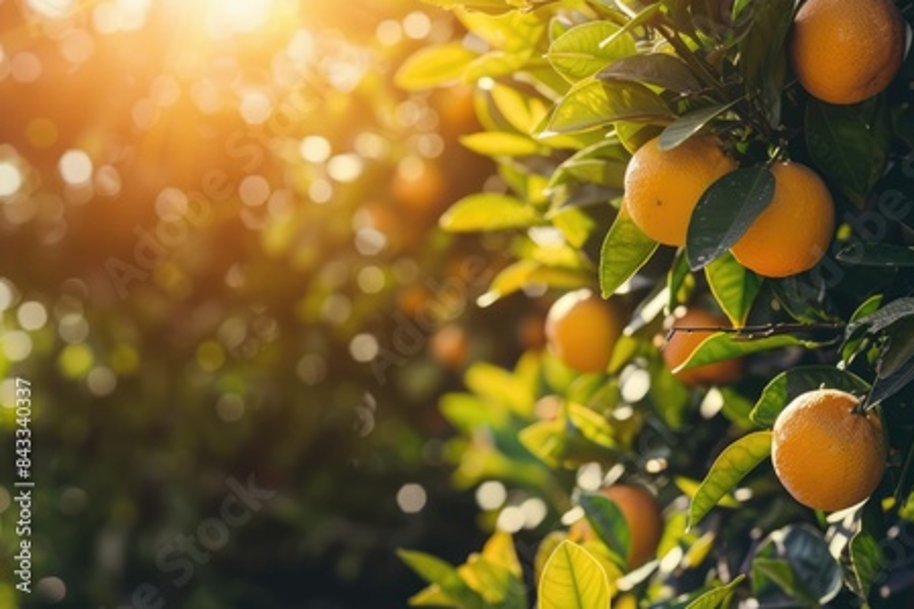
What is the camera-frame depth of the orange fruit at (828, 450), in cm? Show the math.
Edge pixels: (828, 388), (828, 513)
Real size parallel to the image plane ≈ 7.6 cm
Apparent size = 513 - 388 = 125 px
Focal length ≈ 2230 px
Distance from the camera = focal length × real size / apparent size = 2230 × 7.6 / 125 = 135.6 cm
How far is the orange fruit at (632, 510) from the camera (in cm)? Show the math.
Edge pixels: (577, 520), (652, 559)
Real size parallel to the image plane ≈ 6.4 cm
Apparent size = √((652 - 577)² + (559 - 520)²) = 85 px
Distance from the camera = focal length × real size / apparent size = 2230 × 6.4 / 85 = 167.9 cm
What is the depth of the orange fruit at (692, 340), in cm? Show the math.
Edge pixels: (664, 361), (741, 361)
Real size parallel to the image plane ≈ 5.5 cm
Apparent size = 741 - 664 = 77 px
Distance from the camera = focal length × real size / apparent size = 2230 × 5.5 / 77 = 159.3 cm
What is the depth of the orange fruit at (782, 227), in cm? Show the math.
Edge pixels: (813, 170), (761, 275)
Real size parallel to the image plane ≈ 7.3 cm
Apparent size = √((813 - 761)² + (275 - 170)²) = 117 px
Distance from the camera = focal length × real size / apparent size = 2230 × 7.3 / 117 = 139.1 cm
